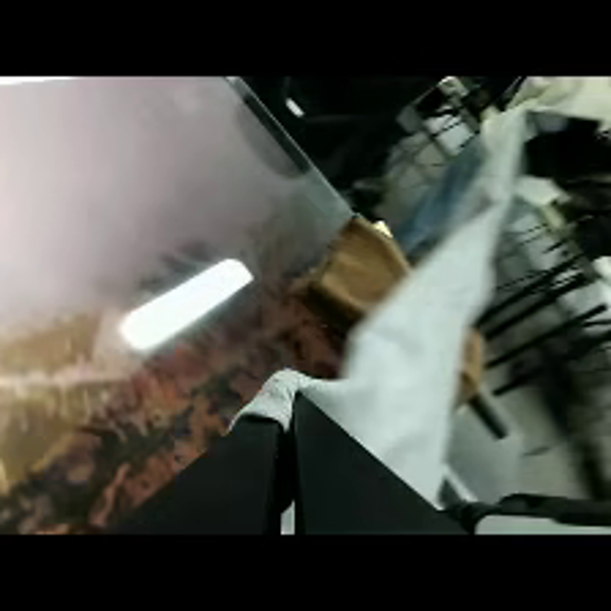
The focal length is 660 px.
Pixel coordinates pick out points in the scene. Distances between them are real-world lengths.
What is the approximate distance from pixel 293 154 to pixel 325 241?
0.677 feet

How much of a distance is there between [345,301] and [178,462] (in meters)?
0.391

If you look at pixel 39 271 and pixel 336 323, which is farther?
pixel 336 323

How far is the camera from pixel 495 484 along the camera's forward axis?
3.840 feet

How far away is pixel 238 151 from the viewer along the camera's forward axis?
3.592ft

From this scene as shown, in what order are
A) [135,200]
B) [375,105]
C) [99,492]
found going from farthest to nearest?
[375,105] → [135,200] → [99,492]

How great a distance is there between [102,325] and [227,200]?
14.48 inches

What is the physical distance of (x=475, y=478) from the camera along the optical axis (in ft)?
3.700

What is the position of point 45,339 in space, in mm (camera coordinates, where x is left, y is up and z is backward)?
(231, -23, -631)

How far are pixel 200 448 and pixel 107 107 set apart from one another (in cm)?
50.8

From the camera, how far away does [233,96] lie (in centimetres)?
118.8

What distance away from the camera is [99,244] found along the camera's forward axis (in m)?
0.755

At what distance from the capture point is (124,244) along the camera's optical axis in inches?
30.79

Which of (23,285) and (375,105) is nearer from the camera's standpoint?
(23,285)

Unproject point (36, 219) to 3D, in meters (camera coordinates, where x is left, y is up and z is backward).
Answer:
(0.269, 0.105, -0.710)

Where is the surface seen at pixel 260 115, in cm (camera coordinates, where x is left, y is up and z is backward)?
(4.6, 37.5, -122.6)

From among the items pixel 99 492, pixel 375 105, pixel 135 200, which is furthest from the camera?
pixel 375 105

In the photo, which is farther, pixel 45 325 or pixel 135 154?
pixel 135 154

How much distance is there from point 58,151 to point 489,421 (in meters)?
0.906

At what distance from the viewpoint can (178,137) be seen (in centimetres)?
99.1

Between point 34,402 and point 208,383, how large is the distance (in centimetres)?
21.7

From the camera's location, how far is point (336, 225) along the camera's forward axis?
1.201m

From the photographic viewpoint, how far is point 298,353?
2.988ft
